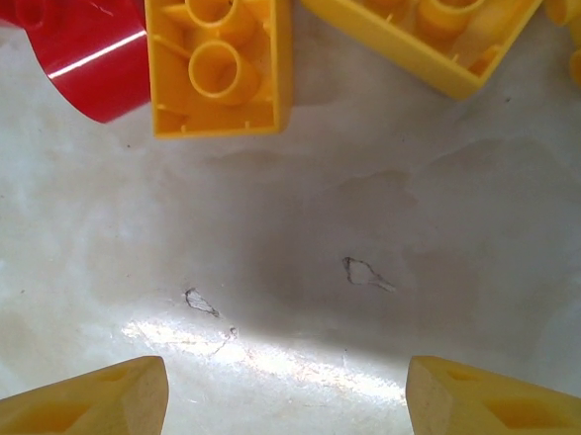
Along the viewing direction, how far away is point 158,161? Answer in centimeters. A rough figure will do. It's 12 cm away.
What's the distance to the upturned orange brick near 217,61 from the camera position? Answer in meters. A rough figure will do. Roughly 0.10 m.
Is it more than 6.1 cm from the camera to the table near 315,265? yes
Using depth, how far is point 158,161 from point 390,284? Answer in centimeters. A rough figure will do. 8 cm or so.
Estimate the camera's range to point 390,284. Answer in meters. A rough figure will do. It's roughly 0.11 m from the lens.
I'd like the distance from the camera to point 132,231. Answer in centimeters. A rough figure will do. 12 cm.
